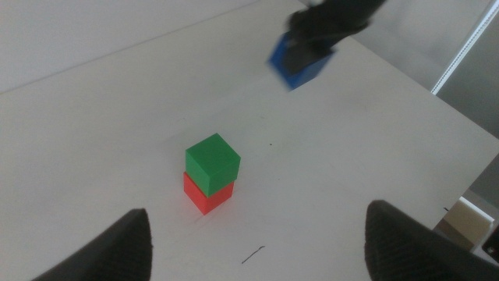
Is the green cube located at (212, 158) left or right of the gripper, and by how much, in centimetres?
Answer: 5.0 centimetres to the left
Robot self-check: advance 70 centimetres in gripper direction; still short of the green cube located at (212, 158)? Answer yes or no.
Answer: no
